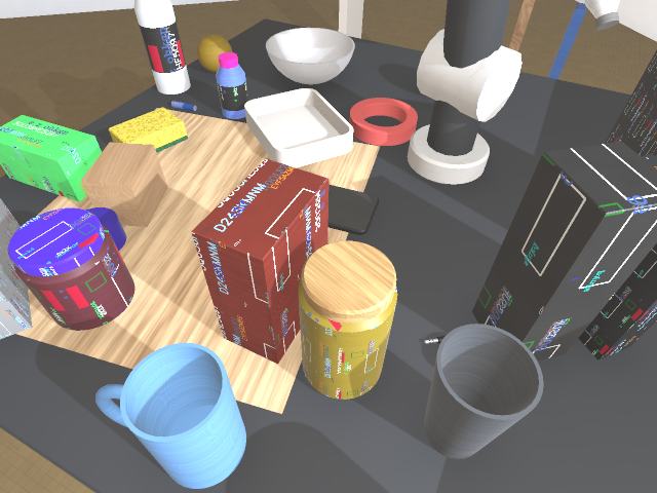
line length the block near x=126, y=182 to the box near x=263, y=254 (cm): 27.7
proximity winner the block near x=126, y=182 vs the box near x=263, y=254: box
nearer to lens (the point at x=100, y=326 / the point at x=269, y=111): point at x=100, y=326
lens-to-bottle near x=231, y=86 distance (cm): 68.9
Euclidean the point at x=269, y=111–the bottle near x=231, y=86 (cm): 7.6
depth reading for the point at x=361, y=350 (cm): 33.3
range to the point at x=373, y=330 (cm): 31.6
